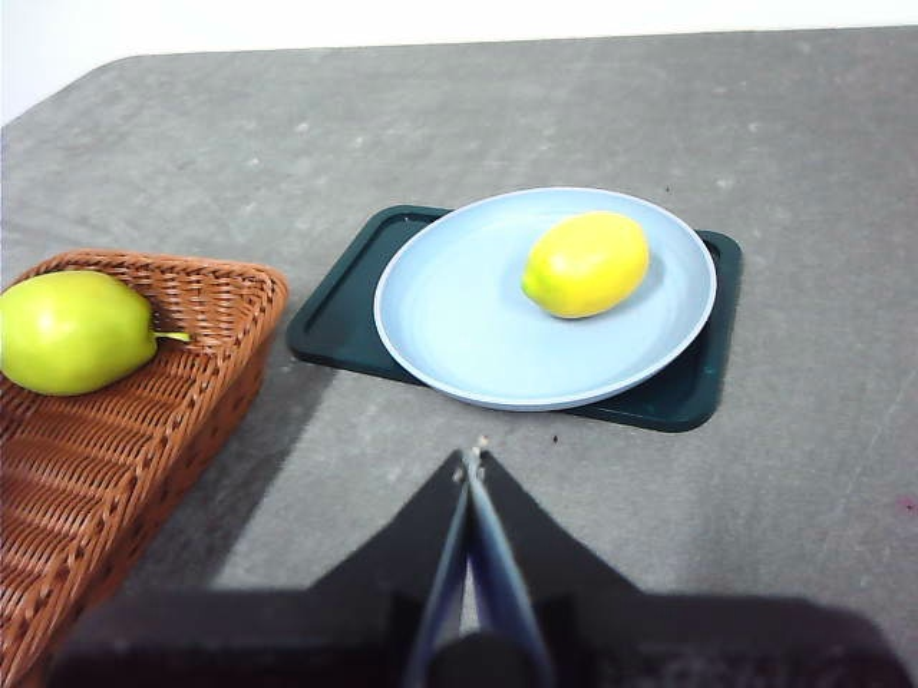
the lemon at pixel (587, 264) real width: 2.7 inches
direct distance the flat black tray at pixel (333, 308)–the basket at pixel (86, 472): 6.7 inches
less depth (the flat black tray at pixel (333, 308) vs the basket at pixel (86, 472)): The basket
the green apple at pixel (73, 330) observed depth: 14.1 inches
